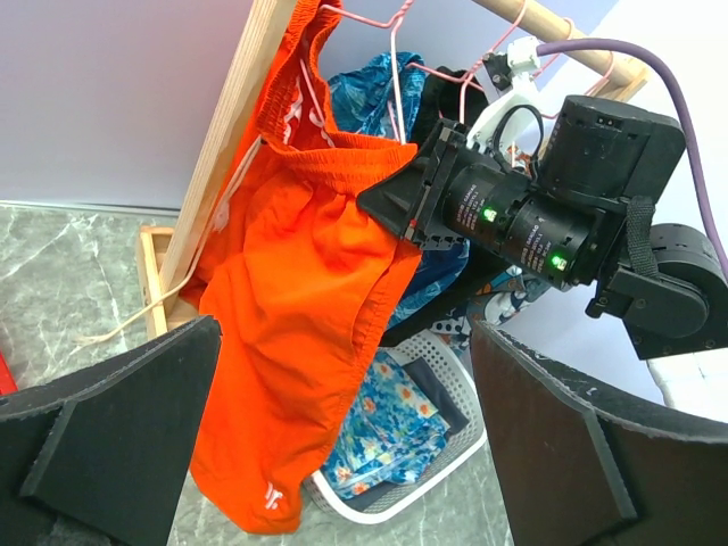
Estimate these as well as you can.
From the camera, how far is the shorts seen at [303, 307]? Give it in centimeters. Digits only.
44
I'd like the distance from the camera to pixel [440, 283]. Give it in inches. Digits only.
19
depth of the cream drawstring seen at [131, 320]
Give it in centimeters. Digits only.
64
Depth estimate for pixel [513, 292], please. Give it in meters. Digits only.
0.63
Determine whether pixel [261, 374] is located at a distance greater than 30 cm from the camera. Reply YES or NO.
YES
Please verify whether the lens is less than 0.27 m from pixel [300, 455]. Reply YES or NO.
NO
